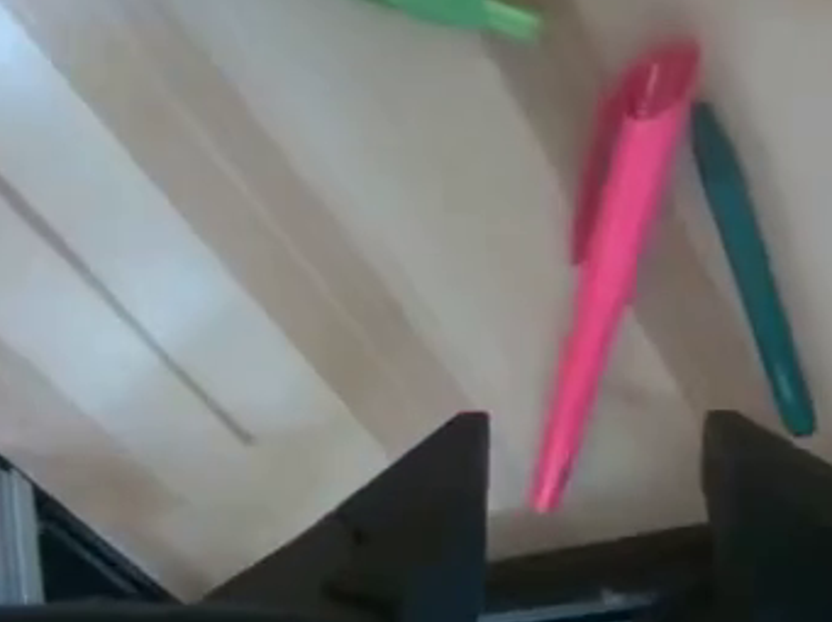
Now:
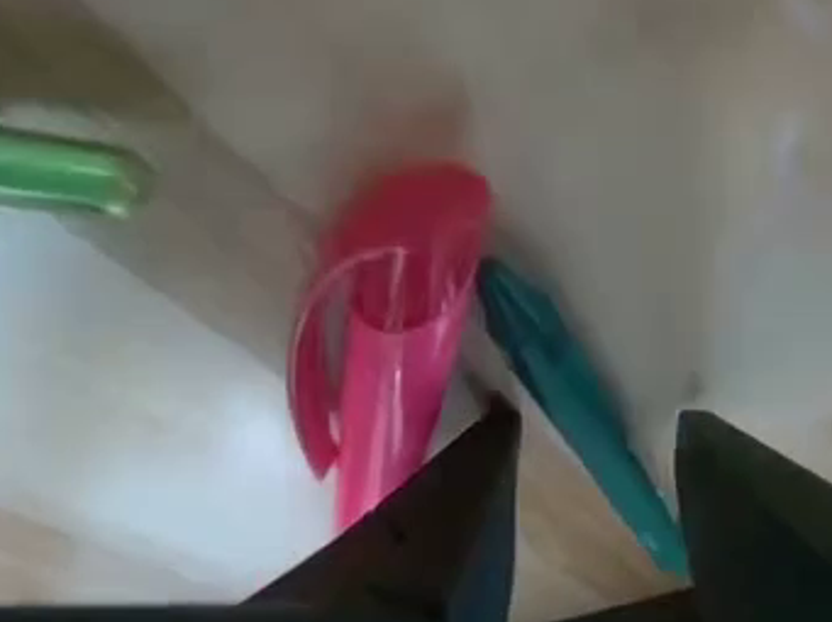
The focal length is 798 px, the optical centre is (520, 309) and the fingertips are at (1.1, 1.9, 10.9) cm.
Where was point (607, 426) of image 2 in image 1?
[755, 241]
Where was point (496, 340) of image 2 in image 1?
[693, 153]
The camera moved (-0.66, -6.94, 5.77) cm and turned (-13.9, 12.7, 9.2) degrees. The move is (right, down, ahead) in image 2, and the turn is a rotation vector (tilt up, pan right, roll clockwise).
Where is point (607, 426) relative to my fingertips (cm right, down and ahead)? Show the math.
In image 1: (755, 241)
Lens distortion: small
With the camera's turn undone = (755, 241) rotated by (13.9, -12.7, -9.2) degrees = (550, 21)
Disparity in y = 21 - 426 = -405 px
Pixels from centre = 21 - 309 = -288 px
Depth = (focal length * move down - pixels from centre * move ahead) / disparity = (798 * (-6.94) - (-288) * 5.77) / (-405) = (-5538.12 - (-1661.76)) / (-405) = -3876.36 / (-405) = 9.6 cm
Right of the camera = (x - centre x) * depth / focal length = (607 - 520) * 9.6 / 798 = 1.0 cm
Down from the camera = (y - centre y) * depth / focal length = (426 - 309) * 9.6 / 798 = 1.4 cm
From the fingertips = (right, down, depth) - fingertips = (1.0, 1.4, 9.6) - (1.1, 1.9, 10.9) = (-0.1, -0.5, -1.3) cm
Between the fingers? yes
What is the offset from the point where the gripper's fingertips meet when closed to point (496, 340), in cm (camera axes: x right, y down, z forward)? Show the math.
In image 1: (693, 153)
Lens distortion: small
With the camera's turn undone = (693, 153) rotated by (13.9, -12.7, -9.2) degrees = (475, -70)
Disparity in y = -70 - 340 = -410 px
Pixels from centre = -70 - 309 = -379 px
Depth = (focal length * move down - pixels from centre * move ahead) / disparity = (798 * (-6.94) - (-379) * 5.77) / (-410) = (-5538.12 - (-2186.83)) / (-410) = -3351.29 / (-410) = 8.2 cm
Right of the camera = (x - centre x) * depth / focal length = (496 - 520) * 8.2 / 798 = -0.2 cm
Down from the camera = (y - centre y) * depth / focal length = (340 - 309) * 8.2 / 798 = 0.3 cm
From the fingertips = (right, down, depth) - fingertips = (-0.2, 0.3, 8.2) - (1.1, 1.9, 10.9) = (-1.3, -1.6, -2.7) cm
Between the fingers? no
